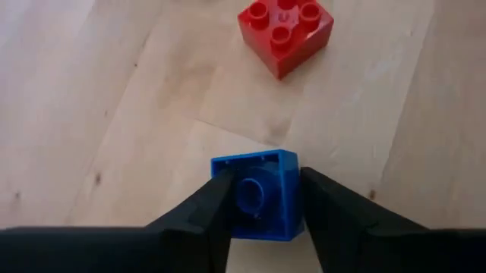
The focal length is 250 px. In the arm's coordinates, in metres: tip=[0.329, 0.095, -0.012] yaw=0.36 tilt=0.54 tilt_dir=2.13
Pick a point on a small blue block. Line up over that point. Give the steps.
Small blue block: pixel (257, 192)
Going straight down, the gripper lands at: (267, 182)
Error right in the picture ≈ -0.004 m
Error up in the picture ≈ -0.004 m
Picture right, in the arm's axes = (cos(yaw), sin(yaw)) = (cos(0.36), sin(0.36)) = (0.936, 0.352)
Picture up, in the arm's axes = (-sin(yaw), cos(yaw)) = (-0.352, 0.936)
Move = error right * picture right + error up * picture up = -0.004 * (0.936, 0.352) + (-0.004) * (-0.352, 0.936) = (-0.002, -0.005) m
Target = tip + move = (0.329, 0.095) + (-0.002, -0.005) = (0.327, 0.090) m
Distance to move = sqrt((-0.002)^2 + (-0.005)^2) = 0.005 m
Already lined up (within 0.02 m)? 0.005 < 0.02, so yes
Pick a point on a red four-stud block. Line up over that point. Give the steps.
Red four-stud block: pixel (285, 31)
Going straight down, the gripper lands at: (267, 182)
Error right in the picture ≈ 0.008 m
Error up in the picture ≈ 0.057 m
Picture right, in the arm's axes = (cos(yaw), sin(yaw)) = (cos(0.36), sin(0.36)) = (0.936, 0.352)
Picture up, in the arm's axes = (-sin(yaw), cos(yaw)) = (-0.352, 0.936)
Move = error right * picture right + error up * picture up = 0.008 * (0.936, 0.352) + 0.057 * (-0.352, 0.936) = (-0.013, 0.056) m
Target = tip + move = (0.329, 0.095) + (-0.013, 0.056) = (0.316, 0.151) m
Distance to move = sqrt((-0.013)^2 + 0.056^2) = 0.057 m
Already lined up (within 0.02 m)? 0.057 >= 0.02, so no
